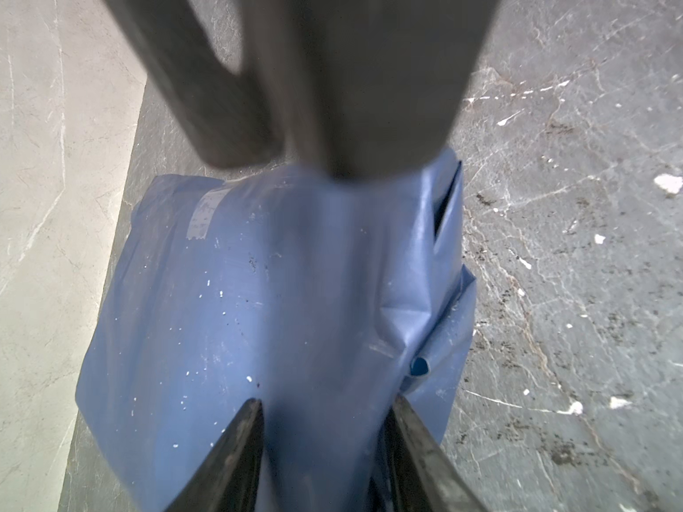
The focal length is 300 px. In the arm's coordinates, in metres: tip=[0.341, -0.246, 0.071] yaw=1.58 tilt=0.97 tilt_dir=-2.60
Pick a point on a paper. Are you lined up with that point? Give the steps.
Paper: pixel (245, 299)
Where the gripper would land if lowered vertically: (325, 421)
Offset right in the image ≈ -0.026 m
Offset up in the image ≈ 0.037 m
Image right, in the arm's axes = (cos(yaw), sin(yaw)) = (cos(1.58), sin(1.58)) = (-0.009, 1.000)
Image up, in the arm's axes = (-sin(yaw), cos(yaw)) = (-1.000, -0.009)
Move = offset right × image right + offset up × image up = -0.026 × (-0.009, 1.000) + 0.037 × (-1.000, -0.009) = (-0.037, -0.026) m
New position = tip + move = (0.341, -0.246) + (-0.037, -0.026) = (0.304, -0.272) m
Length of the move = √((-0.037)² + (-0.026)²) = 0.045 m
Lined up (within 0.02 m)? 0.045 ≥ 0.02, so no
